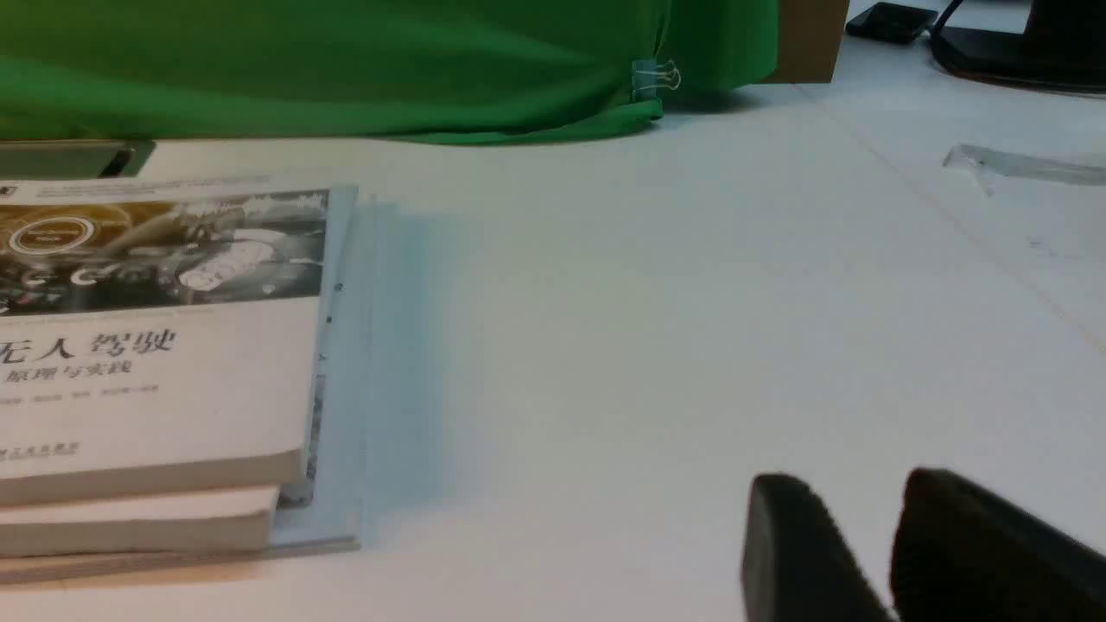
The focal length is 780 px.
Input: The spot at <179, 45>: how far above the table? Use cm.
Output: About 6.6 cm.
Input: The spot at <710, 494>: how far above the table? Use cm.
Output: About 0.0 cm.
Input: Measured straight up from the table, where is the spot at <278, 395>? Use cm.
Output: About 3.4 cm.
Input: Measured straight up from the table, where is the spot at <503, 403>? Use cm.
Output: About 0.0 cm.
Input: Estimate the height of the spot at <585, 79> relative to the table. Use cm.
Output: About 3.7 cm.
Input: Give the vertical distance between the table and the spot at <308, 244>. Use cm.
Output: About 3.7 cm.
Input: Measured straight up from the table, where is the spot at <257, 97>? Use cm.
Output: About 2.8 cm.
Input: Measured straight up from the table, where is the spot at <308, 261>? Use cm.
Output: About 3.6 cm.
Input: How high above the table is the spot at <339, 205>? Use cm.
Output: About 3.8 cm.
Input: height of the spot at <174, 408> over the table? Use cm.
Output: About 3.5 cm.
